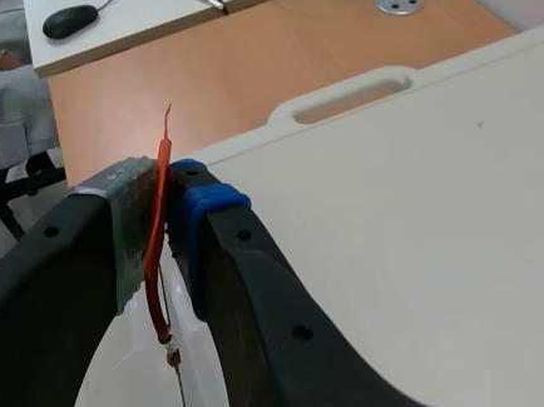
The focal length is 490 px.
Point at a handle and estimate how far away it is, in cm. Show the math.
Location: (387, 78)
Edges: (268, 119), (416, 70)
Apparent span = sqrt((416 - 268)**2 + (119 - 70)**2) = 156 px
Physical span ~ 13.3 cm
Distance = focal length * physical span / apparent span = 490 * 13.3 / 156 = 41.8 cm
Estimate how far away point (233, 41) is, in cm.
80.1
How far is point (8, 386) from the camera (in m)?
0.070
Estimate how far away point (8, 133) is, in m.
1.030
